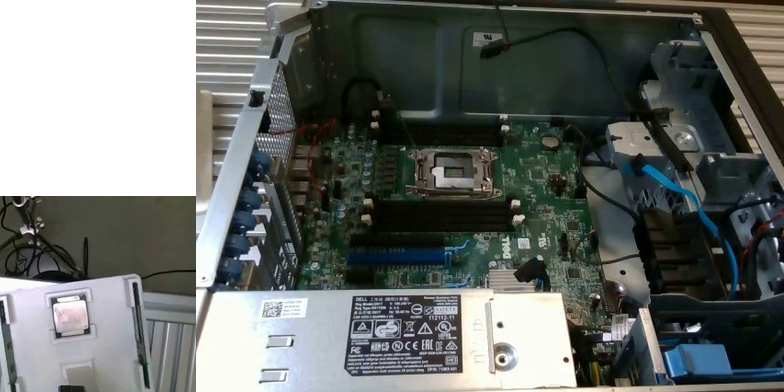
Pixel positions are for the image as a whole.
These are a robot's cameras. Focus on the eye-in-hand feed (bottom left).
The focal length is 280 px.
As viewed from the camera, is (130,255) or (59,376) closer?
(59,376)

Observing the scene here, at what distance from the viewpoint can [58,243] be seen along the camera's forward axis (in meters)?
1.220

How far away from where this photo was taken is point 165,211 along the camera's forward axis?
131.2 cm

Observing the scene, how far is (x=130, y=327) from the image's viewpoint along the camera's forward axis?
38.1cm

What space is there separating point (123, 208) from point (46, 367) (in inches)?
41.17

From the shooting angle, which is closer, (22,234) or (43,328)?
(43,328)

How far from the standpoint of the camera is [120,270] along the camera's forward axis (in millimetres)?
1274

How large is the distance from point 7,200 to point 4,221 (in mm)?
90

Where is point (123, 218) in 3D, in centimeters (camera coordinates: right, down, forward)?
(11.2, -33.5, 127.6)

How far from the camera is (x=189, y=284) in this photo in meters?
1.338

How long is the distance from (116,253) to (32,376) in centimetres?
96.9

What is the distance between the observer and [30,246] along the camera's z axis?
3.715 feet

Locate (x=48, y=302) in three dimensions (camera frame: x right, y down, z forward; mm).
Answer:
(-62, 11, 350)

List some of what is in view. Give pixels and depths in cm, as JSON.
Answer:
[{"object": "white tray", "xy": [38, 358], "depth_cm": 36.1}]

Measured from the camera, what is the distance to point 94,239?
1.250m

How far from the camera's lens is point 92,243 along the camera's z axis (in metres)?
1.249

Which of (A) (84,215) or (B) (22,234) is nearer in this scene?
(B) (22,234)

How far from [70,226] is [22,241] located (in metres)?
0.226
